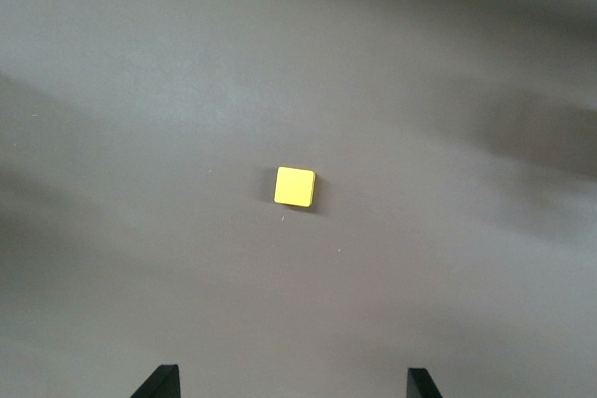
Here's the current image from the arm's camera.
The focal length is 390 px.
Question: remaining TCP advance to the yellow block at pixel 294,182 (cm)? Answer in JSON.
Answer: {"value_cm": 38.3}

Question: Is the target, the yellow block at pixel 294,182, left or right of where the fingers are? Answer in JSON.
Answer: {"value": "left"}

